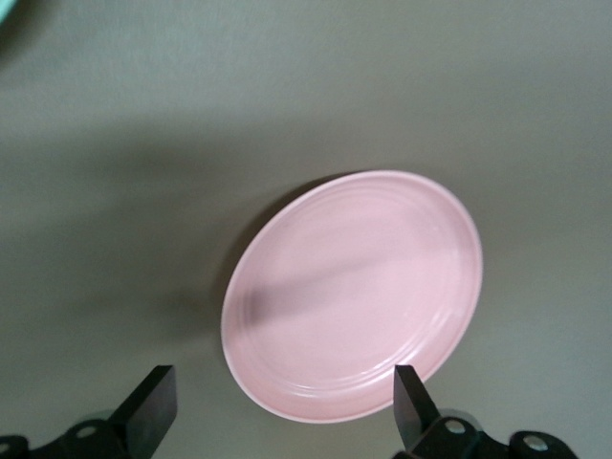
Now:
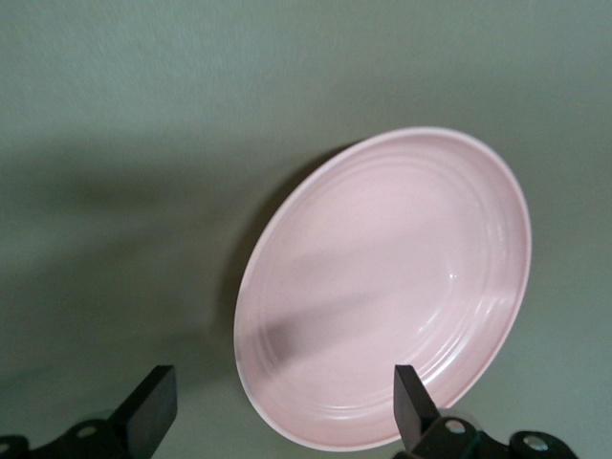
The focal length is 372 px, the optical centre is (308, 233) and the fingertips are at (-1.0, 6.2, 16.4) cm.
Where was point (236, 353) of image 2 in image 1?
[223, 310]
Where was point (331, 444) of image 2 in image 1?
[293, 413]
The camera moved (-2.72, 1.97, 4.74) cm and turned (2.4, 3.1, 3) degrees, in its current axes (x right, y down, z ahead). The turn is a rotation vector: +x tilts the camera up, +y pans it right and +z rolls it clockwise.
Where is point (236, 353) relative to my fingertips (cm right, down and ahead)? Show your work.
In image 1: (223, 310)
Lens distortion: small
With the camera's turn undone = (223, 310) rotated by (-2.4, -3.1, -3) degrees = (205, 333)
Parallax in x = 205 - 236 = -31 px
Pixels from centre = 205 - 308 = -103 px
Depth = (focal length * move right - pixels from centre * move ahead) / parallax = (372 * (-2.72) - (-103) * 4.74) / (-31) = (-1011.84 - (-488.22)) / (-31) = -523.62 / (-31) = 16.9 cm
Right of the camera = (x - centre x) * depth / focal length = (236 - 308) * 16.9 / 372 = -3.3 cm
Down from the camera = (y - centre y) * depth / focal length = (353 - 233) * 16.9 / 372 = 5.5 cm
Offset = (right, down, depth) - fingertips = (-3.3, 5.5, 16.9) - (-1.0, 6.2, 16.4) = (-2.3, -0.7, 0.5) cm
Between the fingers? maybe
